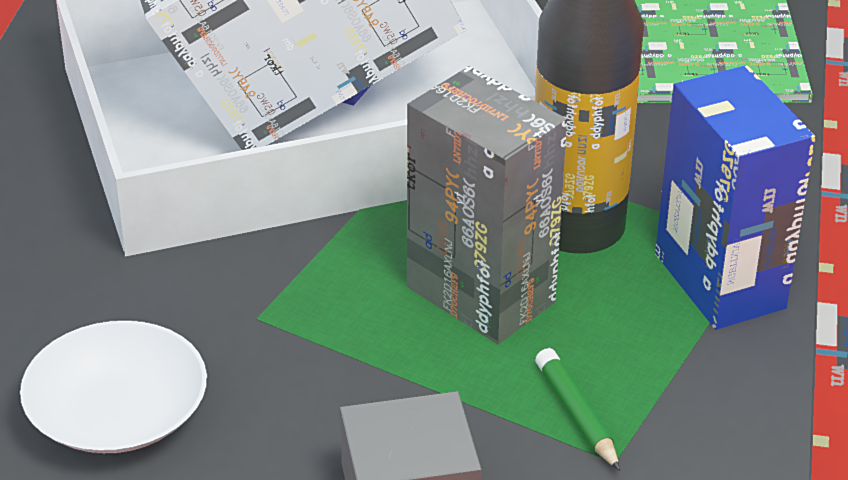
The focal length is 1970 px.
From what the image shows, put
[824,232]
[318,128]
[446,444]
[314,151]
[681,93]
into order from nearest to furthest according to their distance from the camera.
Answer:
[446,444], [681,93], [314,151], [318,128], [824,232]

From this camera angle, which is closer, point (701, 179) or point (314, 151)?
point (701, 179)

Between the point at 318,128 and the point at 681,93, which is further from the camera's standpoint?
the point at 318,128

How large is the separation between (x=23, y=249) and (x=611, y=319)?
0.453m

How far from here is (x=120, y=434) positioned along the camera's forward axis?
1357 millimetres

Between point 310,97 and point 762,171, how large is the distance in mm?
390

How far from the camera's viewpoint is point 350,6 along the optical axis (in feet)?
5.005

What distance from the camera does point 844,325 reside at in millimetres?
2392

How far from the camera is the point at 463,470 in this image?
1261 millimetres

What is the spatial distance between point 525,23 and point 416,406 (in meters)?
0.471

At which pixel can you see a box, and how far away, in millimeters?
[732,195], 1366 millimeters

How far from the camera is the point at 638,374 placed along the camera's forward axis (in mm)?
1410

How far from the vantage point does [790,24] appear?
173.9 cm

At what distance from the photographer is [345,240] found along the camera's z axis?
152.2cm

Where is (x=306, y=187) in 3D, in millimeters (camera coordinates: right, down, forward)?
(-91, -41, 1521)

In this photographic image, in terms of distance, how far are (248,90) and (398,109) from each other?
15.5cm

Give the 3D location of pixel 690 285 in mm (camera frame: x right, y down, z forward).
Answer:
(198, 34, 1466)

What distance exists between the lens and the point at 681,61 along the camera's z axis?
1695mm
